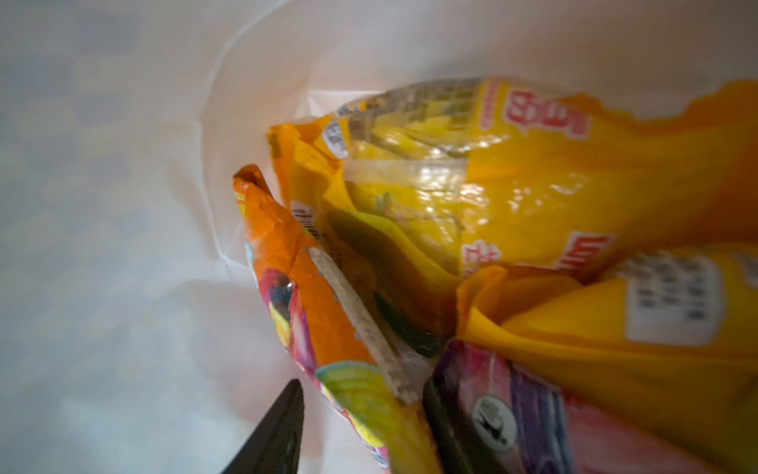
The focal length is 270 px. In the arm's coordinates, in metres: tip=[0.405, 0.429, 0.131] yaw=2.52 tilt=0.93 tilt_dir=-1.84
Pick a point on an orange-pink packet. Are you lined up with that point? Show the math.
Orange-pink packet: at (295, 287)
Going straight down, the gripper lands at: (368, 389)
Gap right in the picture: about -0.010 m
Gap up in the picture: about 0.028 m
Picture right, in the arm's axes = (cos(yaw), sin(yaw)) = (cos(2.52), sin(2.52)) = (-0.813, 0.582)
Picture up, in the arm's axes = (-sin(yaw), cos(yaw)) = (-0.582, -0.813)
Move = gap right * picture right + gap up * picture up = -0.010 * (-0.813, 0.582) + 0.028 * (-0.582, -0.813) = (-0.008, -0.029) m
New position = tip + move = (0.405, 0.429) + (-0.008, -0.029) = (0.397, 0.400) m
Distance to move = sqrt((-0.008)^2 + (-0.029)^2) = 0.030 m
Lined up (within 0.02 m)? 0.030 >= 0.02, so no
